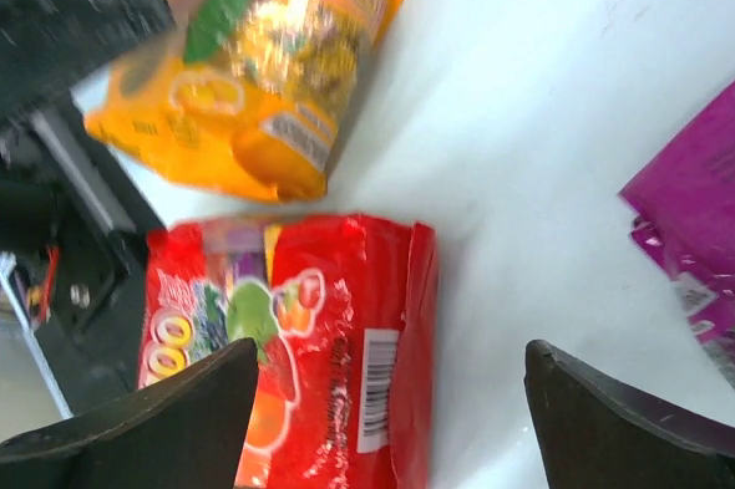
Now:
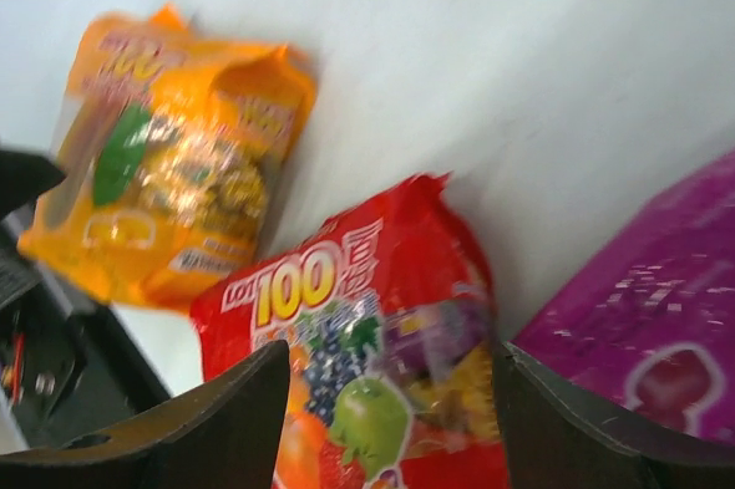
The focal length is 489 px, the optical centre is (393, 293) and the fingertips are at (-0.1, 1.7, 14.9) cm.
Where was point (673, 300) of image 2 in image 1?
out of view
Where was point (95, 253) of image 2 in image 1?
[178, 116]
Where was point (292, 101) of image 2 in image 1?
out of view
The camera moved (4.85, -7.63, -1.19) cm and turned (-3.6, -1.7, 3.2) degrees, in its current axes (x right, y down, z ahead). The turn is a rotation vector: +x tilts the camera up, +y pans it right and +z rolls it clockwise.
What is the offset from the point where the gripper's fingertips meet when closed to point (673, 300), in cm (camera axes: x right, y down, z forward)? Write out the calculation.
In image 1: out of view, so can't triangulate
Depth ≈ 15.3 cm
Right of the camera = (x − centre x) × depth / focal length = (673 − 393) × 15.3 / 489 = 8.8 cm
Down from the camera = (y − centre y) × depth / focal length = (300 − 293) × 15.3 / 489 = 0.2 cm
From the fingertips = (right, down, depth) − fingertips = (8.8, 0.2, 15.3) − (-0.1, 1.7, 14.9) = (8.9, -1.5, 0.4) cm
Between the fingers? no
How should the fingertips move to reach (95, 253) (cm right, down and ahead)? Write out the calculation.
In image 1: (178, 116)
Lens distortion: small
Corrected for the turn = (178, 116) rotated by (3.6, 1.7, -3.2) degrees = (180, 95)
Shift in y = 95 − 253 = -158 px
Pixels from centre = 95 − 293 = -198 px
Depth = (focal length × move down − pixels from centre × move ahead) / shift = (489 × (-7.63) − (-198) × (-1.19)) / (-158) = (-3731.07 − 235.62) / (-158) = -3966.69 / (-158) = 25.1 cm
Right of the camera ≈ -15.5 cm
Down from the camera ≈ -2.1 cm
From the fingertips = (right, down, depth) − fingertips = (-15.5, -2.1, 25.1) − (-0.1, 1.7, 14.9) = (-15.4, -3.8, 10.2) cm
Between the fingers? no
